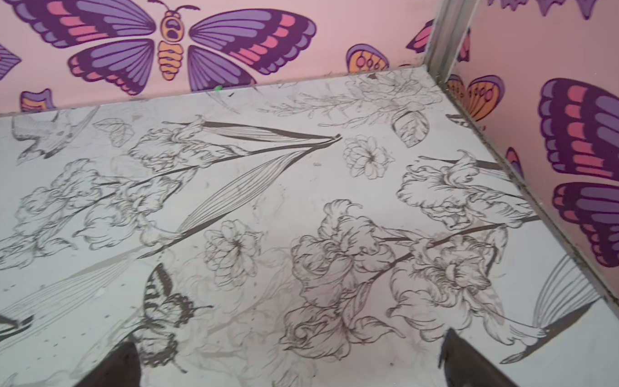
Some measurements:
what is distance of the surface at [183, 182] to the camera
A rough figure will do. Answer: 33 centimetres
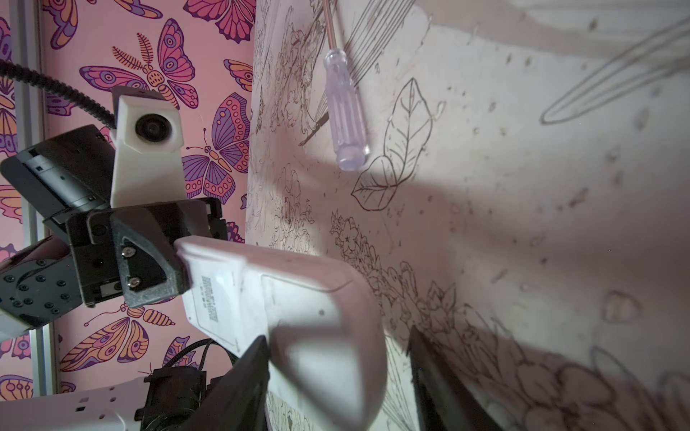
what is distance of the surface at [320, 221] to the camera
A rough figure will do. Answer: 19 centimetres
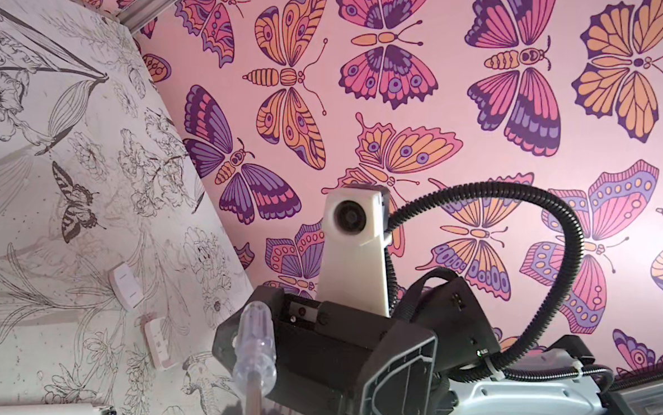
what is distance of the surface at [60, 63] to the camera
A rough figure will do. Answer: 44 centimetres
